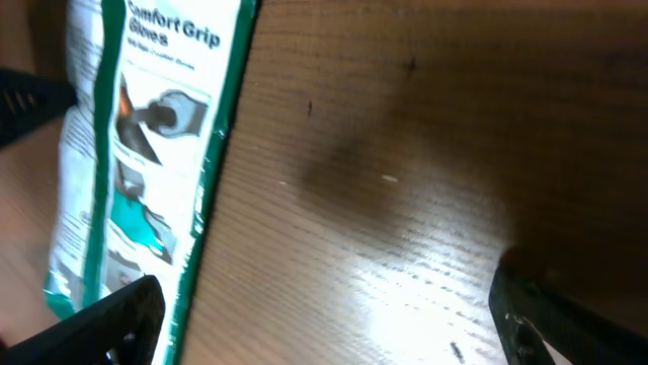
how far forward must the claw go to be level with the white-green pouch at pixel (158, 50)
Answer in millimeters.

about 96 mm

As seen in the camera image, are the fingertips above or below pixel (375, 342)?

above

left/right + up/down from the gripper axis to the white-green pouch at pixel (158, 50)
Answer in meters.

0.078 m to the left; 0.063 m up

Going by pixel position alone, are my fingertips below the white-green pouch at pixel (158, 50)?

yes

